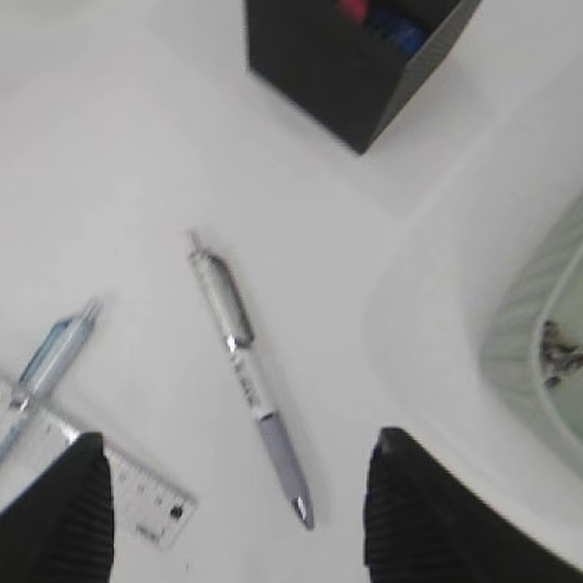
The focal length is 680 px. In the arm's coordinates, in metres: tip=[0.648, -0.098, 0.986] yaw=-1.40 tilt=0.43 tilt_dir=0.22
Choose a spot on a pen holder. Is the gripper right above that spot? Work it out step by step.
Pen holder: pixel (342, 70)
Where the gripper would land: (236, 364)
Error right in the image ≈ 0.041 m
Error up in the image ≈ 0.117 m
Image right, in the arm's axes = (cos(yaw), sin(yaw)) = (cos(-1.40), sin(-1.40)) = (0.170, -0.985)
Image up, in the arm's axes = (-sin(yaw), cos(yaw)) = (0.985, 0.170)
Move = error right × image right + error up × image up = 0.041 × (0.170, -0.985) + 0.117 × (0.985, 0.170) = (0.122, -0.020) m
Target = tip + move = (0.648, -0.098) + (0.122, -0.020) = (0.770, -0.118) m
Distance to move = √(0.122² + (-0.020)²) = 0.124 m
Lined up (within 0.02 m)? 0.124 ≥ 0.02, so no
